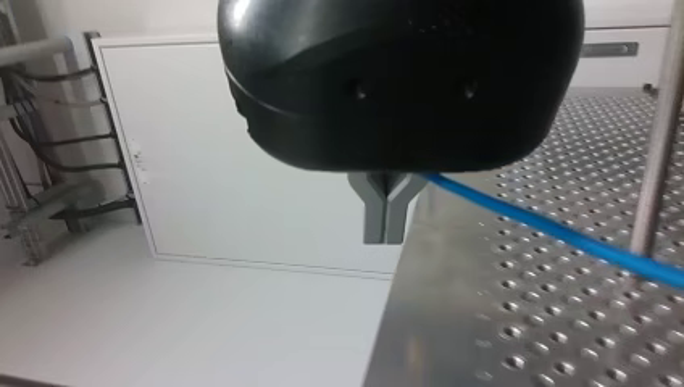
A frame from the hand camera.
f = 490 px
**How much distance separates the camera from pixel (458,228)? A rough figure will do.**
I'd estimate 1 ft.

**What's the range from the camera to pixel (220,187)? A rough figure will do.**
That's 5 ft.

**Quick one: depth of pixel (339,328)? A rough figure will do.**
4 ft, roughly.

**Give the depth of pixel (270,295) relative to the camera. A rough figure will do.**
Close to 5 ft.

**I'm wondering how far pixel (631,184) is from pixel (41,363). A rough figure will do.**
Around 5 ft.

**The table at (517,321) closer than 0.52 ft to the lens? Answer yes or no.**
no

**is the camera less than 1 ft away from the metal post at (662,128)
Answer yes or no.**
yes

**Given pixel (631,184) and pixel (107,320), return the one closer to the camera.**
Pixel (631,184), by the look of it.

